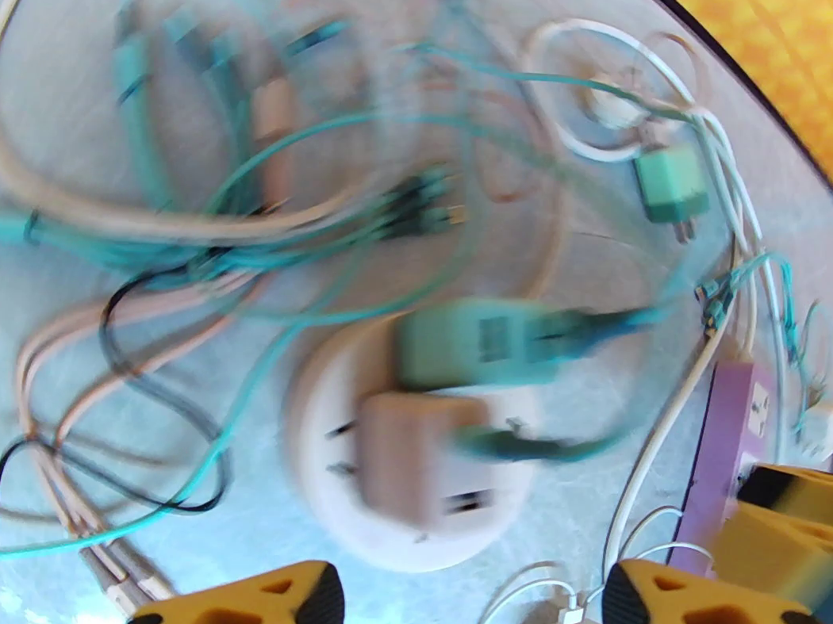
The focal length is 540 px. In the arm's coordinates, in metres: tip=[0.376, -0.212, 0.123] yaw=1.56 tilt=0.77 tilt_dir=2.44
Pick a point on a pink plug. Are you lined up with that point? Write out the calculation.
Pink plug: pixel (418, 461)
Where the gripper would land if lowered straight down: (268, 460)
Error right in the image ≈ 0.023 m
Error up in the image ≈ 0.010 m
Image right, in the arm's axes = (cos(yaw), sin(yaw)) = (cos(1.56), sin(1.56)) = (0.011, 1.000)
Image up, in the arm's axes = (-sin(yaw), cos(yaw)) = (-1.000, 0.011)
Move = error right * image right + error up * image up = 0.023 * (0.011, 1.000) + 0.010 * (-1.000, 0.011) = (-0.010, 0.023) m
New position = tip + move = (0.376, -0.212) + (-0.010, 0.023) = (0.366, -0.189) m
Length of the move = sqrt((-0.010)^2 + 0.023^2) = 0.025 m
Lined up (within 0.02 m)? 0.025 >= 0.02, so no
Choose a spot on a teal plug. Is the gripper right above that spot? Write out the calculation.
Teal plug: pixel (467, 350)
Where the gripper would land if lowered straight down: (268, 460)
Error right in the image ≈ 0.038 m
Error up in the image ≈ 0.041 m
Image right, in the arm's axes = (cos(yaw), sin(yaw)) = (cos(1.56), sin(1.56)) = (0.011, 1.000)
Image up, in the arm's axes = (-sin(yaw), cos(yaw)) = (-1.000, 0.011)
Move = error right * image right + error up * image up = 0.038 * (0.011, 1.000) + 0.041 * (-1.000, 0.011) = (-0.041, 0.038) m
New position = tip + move = (0.376, -0.212) + (-0.041, 0.038) = (0.335, -0.174) m
Length of the move = sqrt((-0.041)^2 + 0.038^2) = 0.056 m
Lined up (within 0.02 m)? 0.056 >= 0.02, so no
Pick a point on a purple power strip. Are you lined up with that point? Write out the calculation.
Purple power strip: pixel (732, 405)
Where the gripper would land if lowered straight down: (268, 460)
Error right in the image ≈ 0.289 m
Error up in the image ≈ 0.006 m
Image right, in the arm's axes = (cos(yaw), sin(yaw)) = (cos(1.56), sin(1.56)) = (0.011, 1.000)
Image up, in the arm's axes = (-sin(yaw), cos(yaw)) = (-1.000, 0.011)
Move = error right * image right + error up * image up = 0.289 * (0.011, 1.000) + 0.006 * (-1.000, 0.011) = (-0.003, 0.289) m
New position = tip + move = (0.376, -0.212) + (-0.003, 0.289) = (0.373, 0.077) m
Length of the move = sqrt((-0.003)^2 + 0.289^2) = 0.289 m
Lined up (within 0.02 m)? 0.289 >= 0.02, so no
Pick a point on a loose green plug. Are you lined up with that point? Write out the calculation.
Loose green plug: pixel (669, 186)
Where the gripper would land if lowered straight down: (268, 460)
Error right in the image ≈ 0.214 m
Error up in the image ≈ 0.140 m
Image right, in the arm's axes = (cos(yaw), sin(yaw)) = (cos(1.56), sin(1.56)) = (0.011, 1.000)
Image up, in the arm's axes = (-sin(yaw), cos(yaw)) = (-1.000, 0.011)
Move = error right * image right + error up * image up = 0.214 * (0.011, 1.000) + 0.140 * (-1.000, 0.011) = (-0.138, 0.216) m
New position = tip + move = (0.376, -0.212) + (-0.138, 0.216) = (0.238, 0.004) m
Length of the move = sqrt((-0.138)^2 + 0.216^2) = 0.256 m
Lined up (within 0.02 m)? 0.256 >= 0.02, so no
